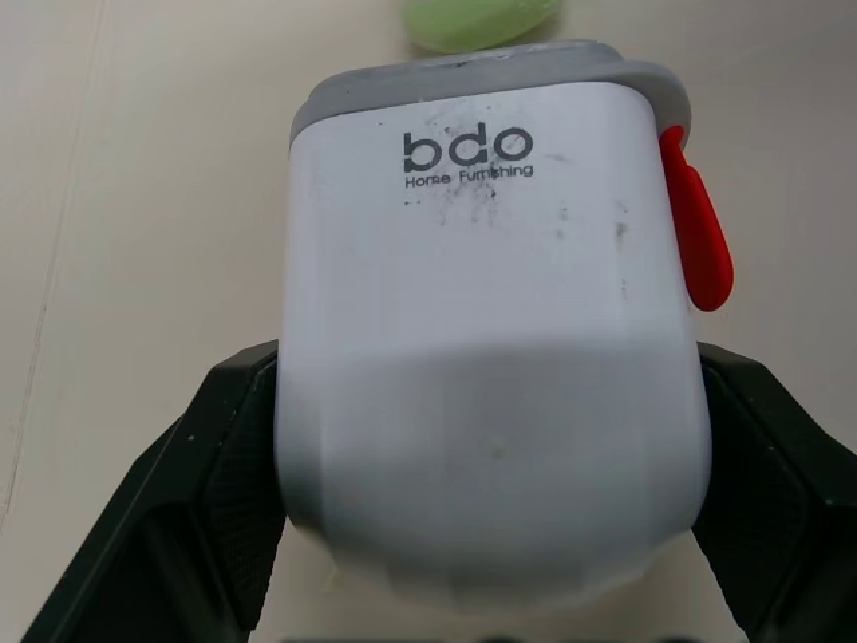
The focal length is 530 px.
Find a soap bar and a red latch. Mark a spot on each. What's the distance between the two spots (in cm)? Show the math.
Soap bar: pixel (442, 26), depth: about 15.9 cm
Red latch: pixel (706, 260), depth: about 9.2 cm
Difference across the image: about 9.1 cm
Depth difference = 15.9 - 9.2 = 6.7 cm
Distance = sqrt(difference across the image^2 + depth difference^2) = sqrt(9.1^2 + 6.7^2) = 11.3 cm
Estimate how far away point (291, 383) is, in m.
0.074
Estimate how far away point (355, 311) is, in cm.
7.5
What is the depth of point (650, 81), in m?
0.085
